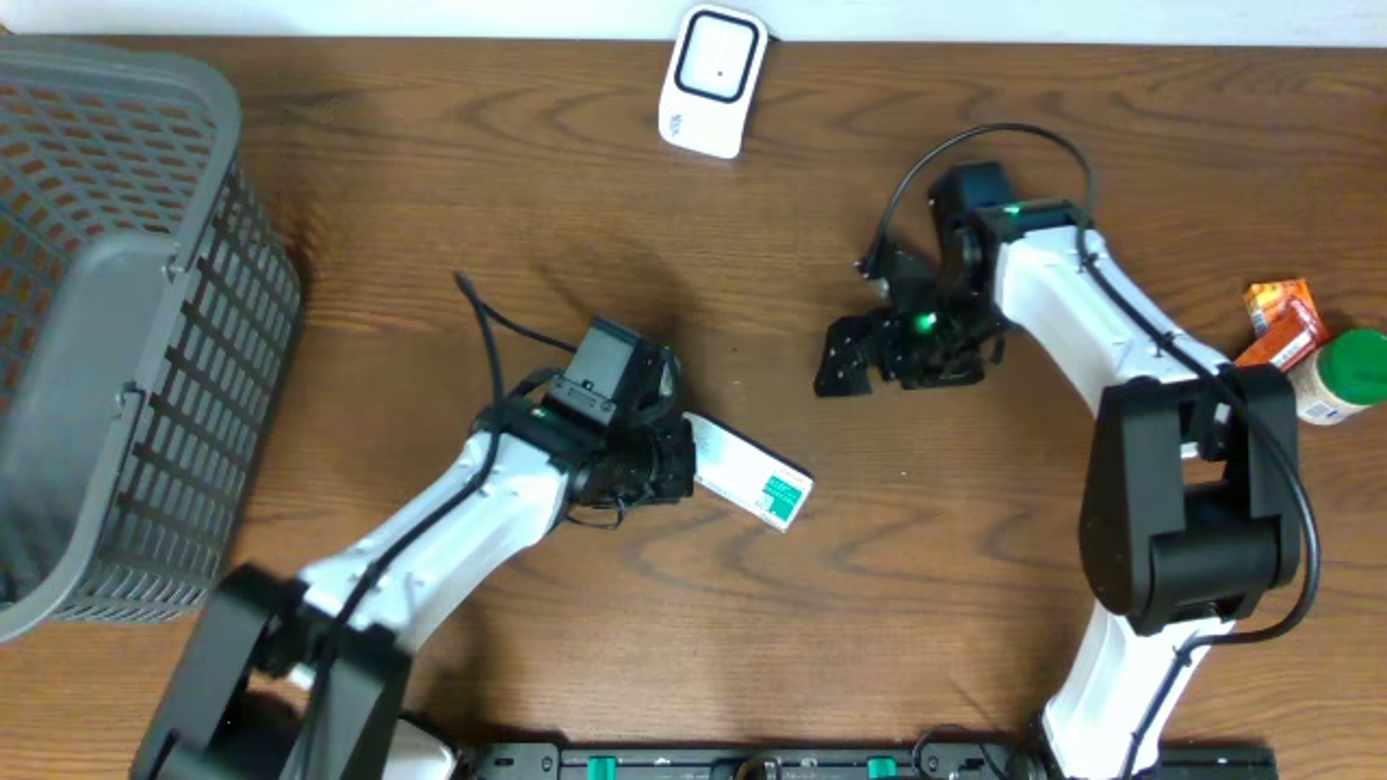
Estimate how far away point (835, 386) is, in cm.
85.7
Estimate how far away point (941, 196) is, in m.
0.783
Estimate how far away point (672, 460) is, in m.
0.776
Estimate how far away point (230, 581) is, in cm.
44.1
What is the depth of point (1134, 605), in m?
0.507
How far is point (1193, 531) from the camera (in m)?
0.505
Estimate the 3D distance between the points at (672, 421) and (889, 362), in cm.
18.3
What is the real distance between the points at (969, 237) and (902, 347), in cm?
15.1
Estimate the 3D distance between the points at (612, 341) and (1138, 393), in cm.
33.2
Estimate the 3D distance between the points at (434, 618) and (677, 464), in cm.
29.6
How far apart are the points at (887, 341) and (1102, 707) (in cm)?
32.3
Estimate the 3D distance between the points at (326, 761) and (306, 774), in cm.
1.1
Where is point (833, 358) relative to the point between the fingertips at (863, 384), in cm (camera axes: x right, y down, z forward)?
-3.6, -2.2, -5.4
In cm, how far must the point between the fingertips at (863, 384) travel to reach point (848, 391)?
9.5
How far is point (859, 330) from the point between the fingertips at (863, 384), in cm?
9.6
